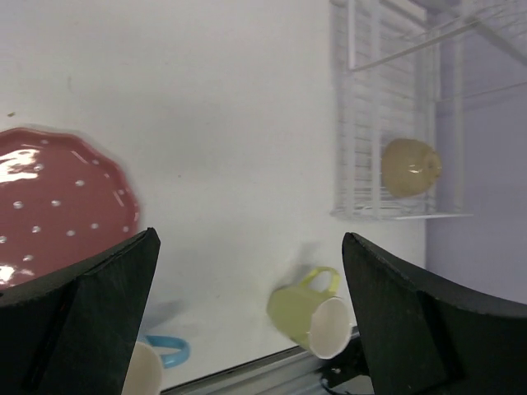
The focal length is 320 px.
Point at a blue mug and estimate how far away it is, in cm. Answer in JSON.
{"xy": [170, 360], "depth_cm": 32.8}
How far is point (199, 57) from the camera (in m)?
0.443
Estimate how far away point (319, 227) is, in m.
0.571
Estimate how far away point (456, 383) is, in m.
0.068
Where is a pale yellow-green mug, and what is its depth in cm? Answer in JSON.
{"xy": [314, 317], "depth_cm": 41.6}
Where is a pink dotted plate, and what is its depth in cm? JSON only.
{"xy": [68, 203], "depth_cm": 35.0}
